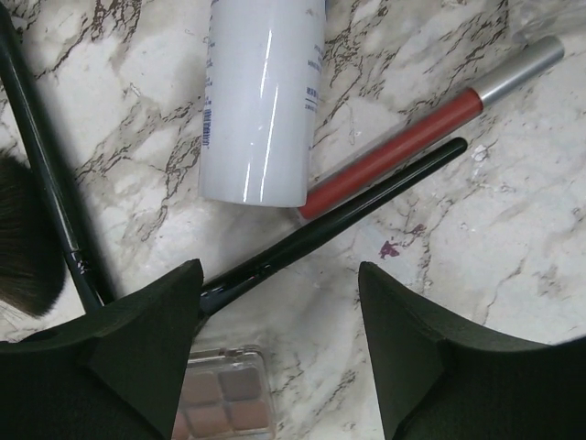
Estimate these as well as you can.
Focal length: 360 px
For a two-finger grasp, how wide is the silver cap located at (522, 70)? Answer in mm.

Best guess: 12 millimetres.

how long is the silver cap located at (522, 70)
Answer in mm.

Looks like 44 millimetres.

depth check: the pale cylindrical tube located at (261, 101) vs the silver cap located at (522, 70), which is farther

The silver cap is further away.

Guess how far the thin black brush handle located at (366, 202) is from the lens. Answer in mm.

Its depth is about 164 millimetres.

